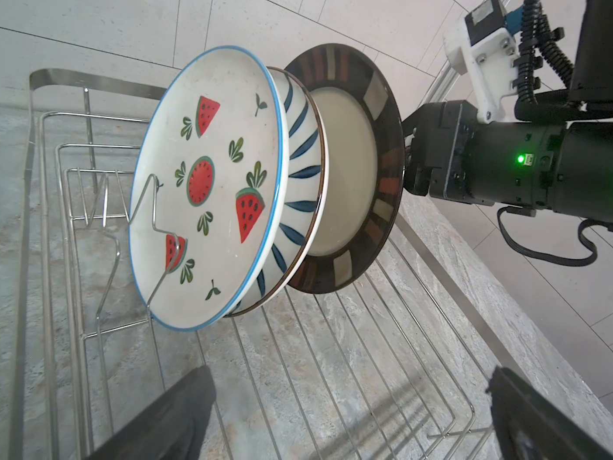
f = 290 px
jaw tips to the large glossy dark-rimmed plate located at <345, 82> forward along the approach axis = 231 mm
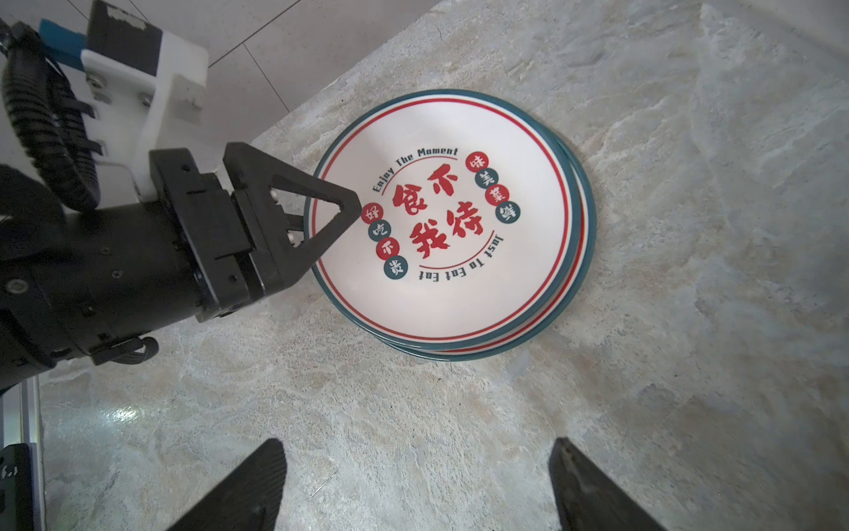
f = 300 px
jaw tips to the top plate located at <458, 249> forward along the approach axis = 150 mm
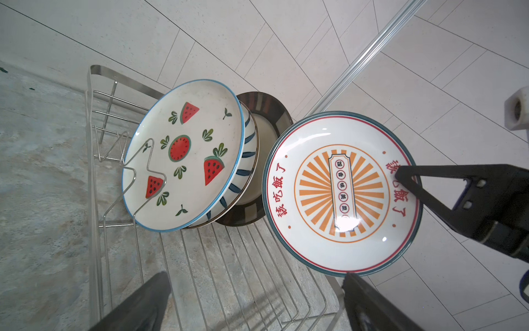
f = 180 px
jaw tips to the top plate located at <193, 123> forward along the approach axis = 212 mm
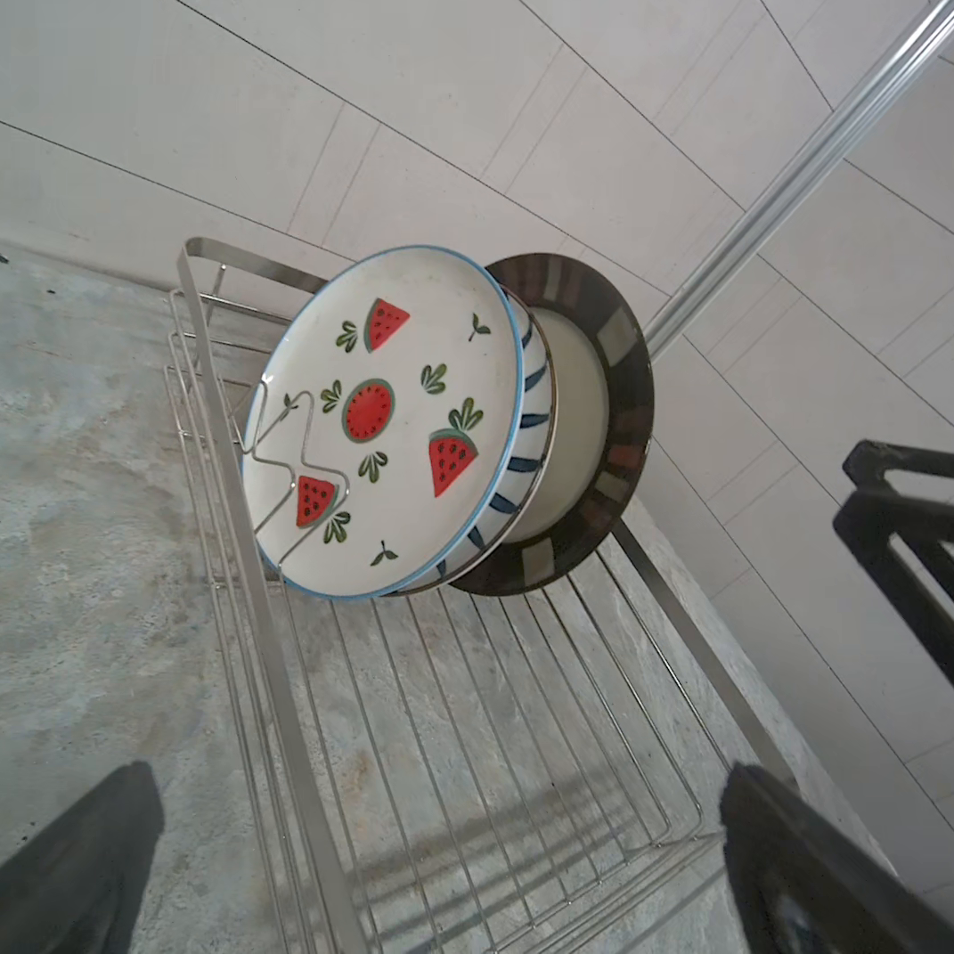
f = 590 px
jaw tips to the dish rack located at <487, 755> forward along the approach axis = 203 mm
